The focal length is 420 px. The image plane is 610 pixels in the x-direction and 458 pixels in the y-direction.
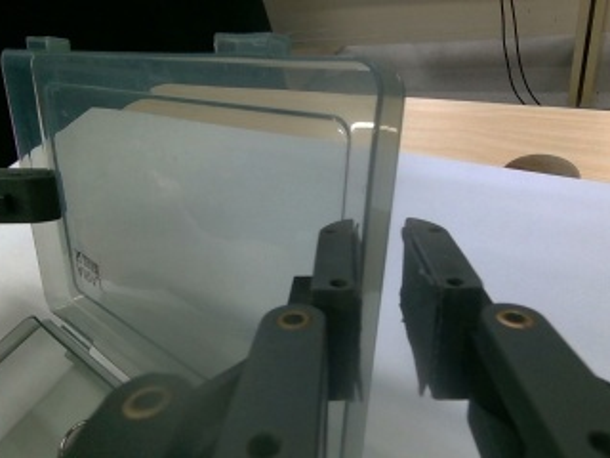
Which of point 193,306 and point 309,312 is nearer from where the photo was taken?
point 309,312

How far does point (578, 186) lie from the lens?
0.734 feet

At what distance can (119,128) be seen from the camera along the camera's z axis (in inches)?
7.61

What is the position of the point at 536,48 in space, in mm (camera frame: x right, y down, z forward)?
(710, -554, 1202)

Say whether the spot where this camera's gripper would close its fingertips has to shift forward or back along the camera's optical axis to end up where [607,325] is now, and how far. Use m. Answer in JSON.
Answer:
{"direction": "forward", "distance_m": 0.056}

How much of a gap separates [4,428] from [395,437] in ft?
0.689

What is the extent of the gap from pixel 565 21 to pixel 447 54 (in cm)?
35.6

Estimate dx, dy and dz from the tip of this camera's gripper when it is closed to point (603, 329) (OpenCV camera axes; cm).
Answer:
(10.9, 3.7, 5.6)

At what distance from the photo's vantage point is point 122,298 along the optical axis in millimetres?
226

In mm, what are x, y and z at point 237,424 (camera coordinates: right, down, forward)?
(-8, 23, 50)

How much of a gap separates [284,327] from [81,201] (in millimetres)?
194

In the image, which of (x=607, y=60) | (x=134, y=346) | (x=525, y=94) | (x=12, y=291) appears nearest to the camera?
(x=134, y=346)

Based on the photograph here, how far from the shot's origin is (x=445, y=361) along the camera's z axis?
75 mm

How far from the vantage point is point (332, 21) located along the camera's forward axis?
1.476 m

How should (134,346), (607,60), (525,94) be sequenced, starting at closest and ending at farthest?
(134,346)
(607,60)
(525,94)

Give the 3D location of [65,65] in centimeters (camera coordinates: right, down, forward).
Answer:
(-10.8, -7.4, 19.8)

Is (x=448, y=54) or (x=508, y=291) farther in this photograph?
(x=448, y=54)

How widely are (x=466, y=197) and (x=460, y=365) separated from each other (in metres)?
0.190

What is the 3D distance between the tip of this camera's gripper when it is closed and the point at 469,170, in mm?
179

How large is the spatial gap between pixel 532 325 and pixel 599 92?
1504 millimetres

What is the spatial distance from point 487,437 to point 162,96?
16.2 centimetres

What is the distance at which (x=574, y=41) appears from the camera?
1.134m

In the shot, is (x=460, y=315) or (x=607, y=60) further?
(x=607, y=60)

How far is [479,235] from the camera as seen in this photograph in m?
0.223

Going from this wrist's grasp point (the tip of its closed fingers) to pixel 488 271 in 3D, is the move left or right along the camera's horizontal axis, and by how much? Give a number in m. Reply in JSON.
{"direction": "right", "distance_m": 0.075}

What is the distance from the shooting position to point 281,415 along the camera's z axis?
5.0cm

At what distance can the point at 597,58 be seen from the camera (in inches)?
44.75
